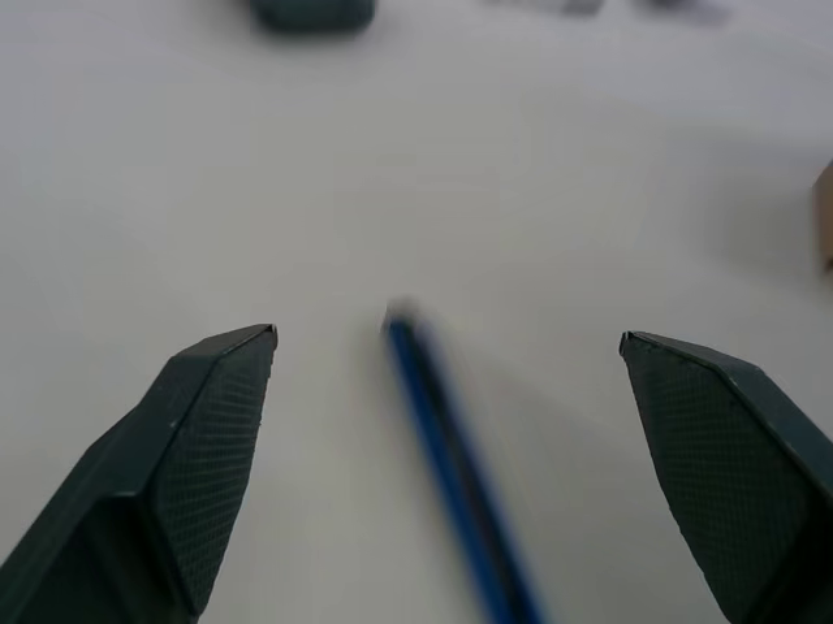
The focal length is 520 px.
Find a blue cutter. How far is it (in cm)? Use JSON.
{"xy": [456, 471], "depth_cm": 15.5}
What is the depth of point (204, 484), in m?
0.069
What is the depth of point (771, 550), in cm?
6.2
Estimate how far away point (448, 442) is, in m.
0.161
